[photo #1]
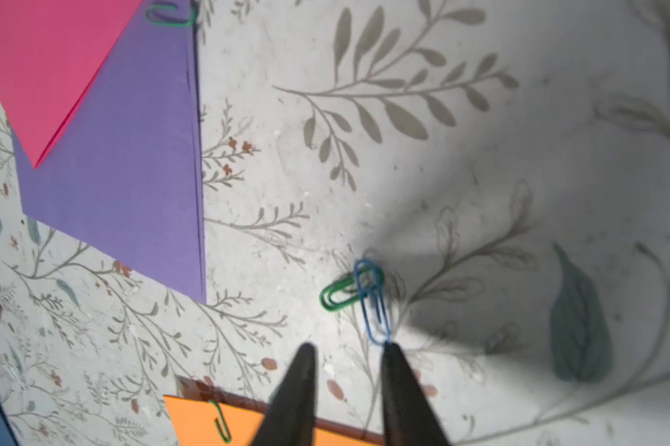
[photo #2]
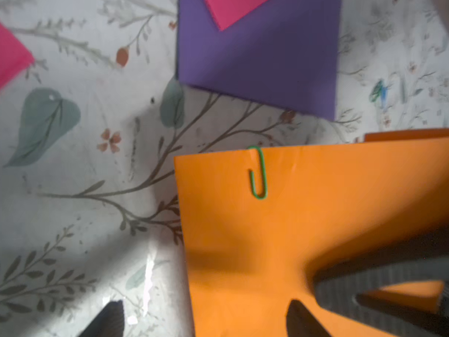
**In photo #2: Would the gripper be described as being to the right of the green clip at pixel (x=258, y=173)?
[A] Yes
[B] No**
B

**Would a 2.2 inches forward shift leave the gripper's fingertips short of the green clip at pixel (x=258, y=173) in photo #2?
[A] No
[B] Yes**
A

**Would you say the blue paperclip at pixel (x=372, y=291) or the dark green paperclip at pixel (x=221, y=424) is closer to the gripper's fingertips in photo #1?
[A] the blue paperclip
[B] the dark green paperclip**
A

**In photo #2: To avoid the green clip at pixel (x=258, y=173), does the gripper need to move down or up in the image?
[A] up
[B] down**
B

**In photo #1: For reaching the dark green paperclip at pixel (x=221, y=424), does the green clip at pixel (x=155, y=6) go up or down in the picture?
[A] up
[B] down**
B

